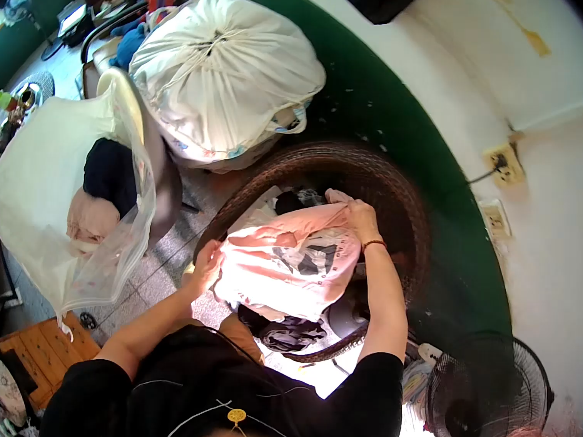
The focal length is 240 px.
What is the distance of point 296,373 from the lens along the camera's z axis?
1.18 metres

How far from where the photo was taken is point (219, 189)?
1224 mm

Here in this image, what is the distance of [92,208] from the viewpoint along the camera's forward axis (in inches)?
20.34

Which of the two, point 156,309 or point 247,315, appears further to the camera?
point 247,315

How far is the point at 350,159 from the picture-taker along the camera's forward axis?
0.63 m

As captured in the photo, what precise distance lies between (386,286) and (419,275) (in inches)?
13.17

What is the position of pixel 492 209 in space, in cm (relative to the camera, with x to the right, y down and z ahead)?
(51.6, -3.3, 44.3)

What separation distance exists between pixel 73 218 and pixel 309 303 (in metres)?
0.81

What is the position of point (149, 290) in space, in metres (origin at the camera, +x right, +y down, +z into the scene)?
(-0.822, 0.405, 1.146)

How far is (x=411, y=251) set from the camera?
25.02 inches

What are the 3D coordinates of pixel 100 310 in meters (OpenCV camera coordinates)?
(-1.230, 0.573, 1.069)

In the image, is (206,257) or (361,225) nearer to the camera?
(206,257)

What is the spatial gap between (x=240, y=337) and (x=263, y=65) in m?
0.71

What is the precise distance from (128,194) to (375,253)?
0.66 m

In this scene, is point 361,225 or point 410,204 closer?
point 361,225

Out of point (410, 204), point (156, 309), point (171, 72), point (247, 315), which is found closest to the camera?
point (156, 309)

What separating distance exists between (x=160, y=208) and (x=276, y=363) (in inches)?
45.31

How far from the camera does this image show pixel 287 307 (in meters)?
0.70

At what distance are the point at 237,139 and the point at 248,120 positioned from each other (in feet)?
0.18

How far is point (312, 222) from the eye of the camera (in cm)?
61.9

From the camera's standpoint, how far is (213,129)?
512 millimetres

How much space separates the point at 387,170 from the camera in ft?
2.01

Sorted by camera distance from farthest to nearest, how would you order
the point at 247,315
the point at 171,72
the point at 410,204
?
the point at 247,315
the point at 410,204
the point at 171,72
